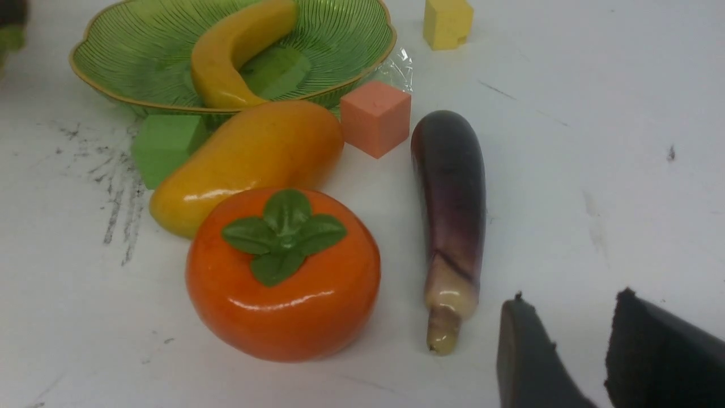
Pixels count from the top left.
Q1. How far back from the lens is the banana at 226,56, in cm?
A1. 39.6cm

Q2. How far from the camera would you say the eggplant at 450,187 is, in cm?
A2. 28.0cm

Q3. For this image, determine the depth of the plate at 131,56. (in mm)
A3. 436mm

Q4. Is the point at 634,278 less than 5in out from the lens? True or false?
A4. false

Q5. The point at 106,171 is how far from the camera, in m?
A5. 0.348m

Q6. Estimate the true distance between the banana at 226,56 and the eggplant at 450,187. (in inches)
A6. 8.7in

